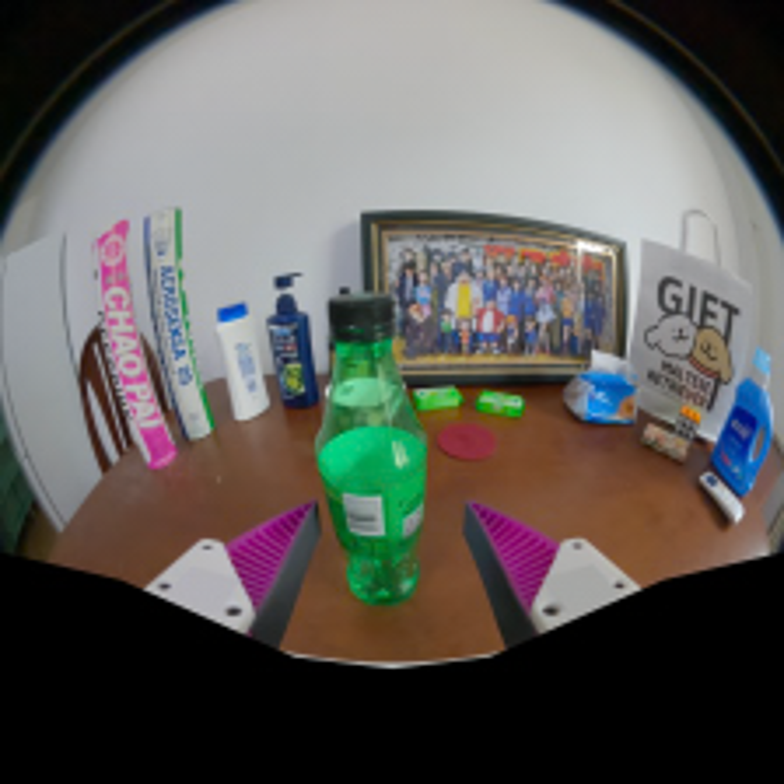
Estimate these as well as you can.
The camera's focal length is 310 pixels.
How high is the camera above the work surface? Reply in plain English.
The camera is 26.7 centimeters above the work surface.
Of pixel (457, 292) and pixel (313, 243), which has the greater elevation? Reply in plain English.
The one that's higher is pixel (313, 243).
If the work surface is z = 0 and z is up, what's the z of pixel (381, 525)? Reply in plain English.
Relative to the work surface, the height of pixel (381, 525) is 12.9 centimeters.
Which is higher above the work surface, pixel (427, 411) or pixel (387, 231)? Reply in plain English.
Of pixel (427, 411) and pixel (387, 231), pixel (387, 231) is higher.
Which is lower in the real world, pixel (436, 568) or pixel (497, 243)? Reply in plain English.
The one that's lower is pixel (436, 568).
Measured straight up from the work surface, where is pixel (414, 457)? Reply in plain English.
Relative to the work surface, the height of pixel (414, 457) is 16.6 centimeters.
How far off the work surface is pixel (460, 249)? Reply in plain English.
Relative to the work surface, the height of pixel (460, 249) is 27.6 centimeters.
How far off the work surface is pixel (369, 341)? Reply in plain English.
Pixel (369, 341) is 22.9 centimeters above the work surface.
